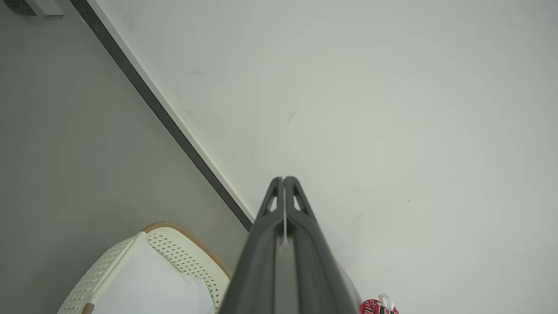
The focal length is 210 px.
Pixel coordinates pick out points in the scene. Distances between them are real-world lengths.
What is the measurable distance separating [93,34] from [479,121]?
1.010 m

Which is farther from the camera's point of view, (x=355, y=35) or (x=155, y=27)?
(x=155, y=27)

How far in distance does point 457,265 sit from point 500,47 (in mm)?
789

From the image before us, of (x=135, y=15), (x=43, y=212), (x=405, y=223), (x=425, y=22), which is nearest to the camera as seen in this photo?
(x=43, y=212)

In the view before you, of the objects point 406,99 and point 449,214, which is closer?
point 406,99

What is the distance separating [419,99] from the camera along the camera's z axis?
0.512 m

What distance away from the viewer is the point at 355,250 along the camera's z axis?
0.849m

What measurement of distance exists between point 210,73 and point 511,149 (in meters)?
0.826

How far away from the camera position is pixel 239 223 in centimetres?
84.1

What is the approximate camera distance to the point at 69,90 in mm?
444

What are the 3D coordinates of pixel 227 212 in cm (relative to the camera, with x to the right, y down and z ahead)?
(-19.3, 17.3, 79.9)

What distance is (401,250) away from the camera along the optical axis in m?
0.811

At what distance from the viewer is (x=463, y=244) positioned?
749mm

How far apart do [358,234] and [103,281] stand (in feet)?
2.470

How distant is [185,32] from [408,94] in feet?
1.834

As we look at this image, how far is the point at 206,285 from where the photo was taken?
1.706ft

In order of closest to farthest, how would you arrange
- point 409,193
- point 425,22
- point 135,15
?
point 425,22 < point 135,15 < point 409,193

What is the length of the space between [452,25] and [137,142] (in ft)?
2.571

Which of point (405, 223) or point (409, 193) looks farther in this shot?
point (405, 223)

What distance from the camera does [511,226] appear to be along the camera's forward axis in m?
0.676

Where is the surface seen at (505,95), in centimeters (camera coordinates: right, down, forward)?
(53.8, -16.8, 47.7)

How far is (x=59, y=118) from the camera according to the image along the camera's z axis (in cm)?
41.4

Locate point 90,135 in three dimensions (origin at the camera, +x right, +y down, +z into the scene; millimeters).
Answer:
(-418, -68, 459)
